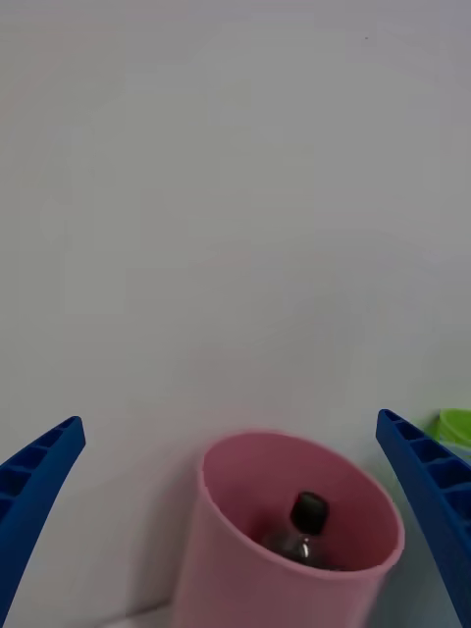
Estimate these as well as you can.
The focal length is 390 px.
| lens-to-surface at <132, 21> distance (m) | 0.245 |
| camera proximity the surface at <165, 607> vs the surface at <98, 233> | surface at <98, 233> |
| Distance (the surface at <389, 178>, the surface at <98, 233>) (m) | 0.287 |
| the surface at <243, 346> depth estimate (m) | 0.361 |
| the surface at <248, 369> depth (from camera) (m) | 0.371 |
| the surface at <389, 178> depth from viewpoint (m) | 0.385 |
